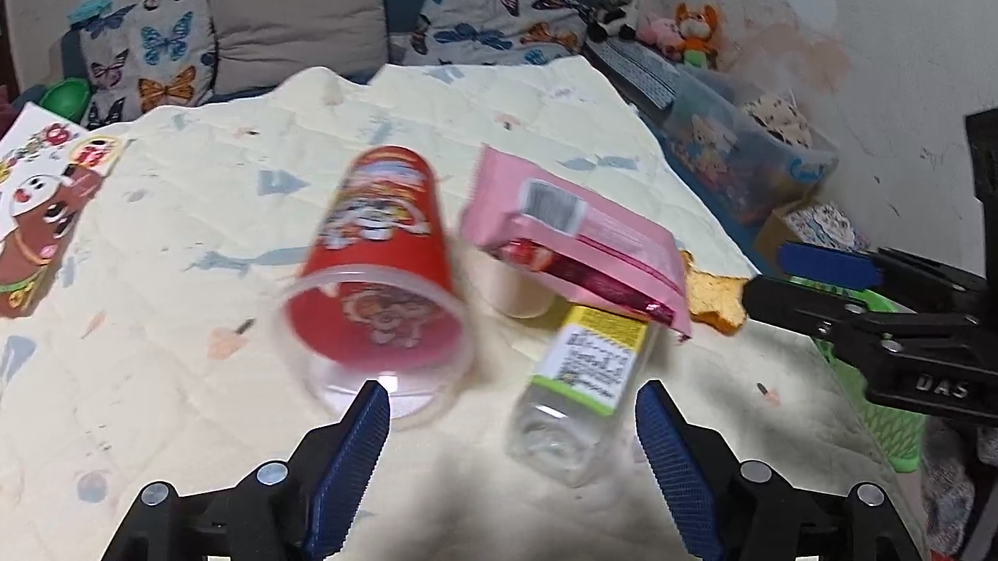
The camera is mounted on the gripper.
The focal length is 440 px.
(1) Seen from the camera, does reaching the pink packet located at (582, 246) from its left put the hand between the red cup and the pink packet located at (582, 246)?
Solution: Yes.
(2) Were the red cup and the pink packet located at (582, 246) swapped, would the camera then see the pink packet located at (582, 246) to the left or right of the red cup?
Solution: Left.
